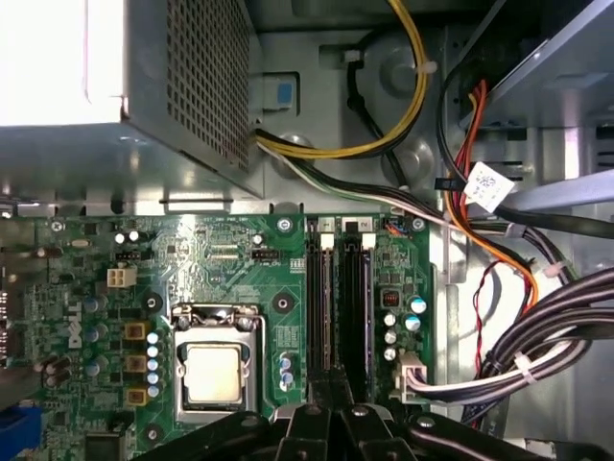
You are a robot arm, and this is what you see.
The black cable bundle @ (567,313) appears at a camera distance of 13.9cm.
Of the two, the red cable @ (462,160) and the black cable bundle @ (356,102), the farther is the black cable bundle.
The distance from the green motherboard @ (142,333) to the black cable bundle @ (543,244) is 20.5cm.
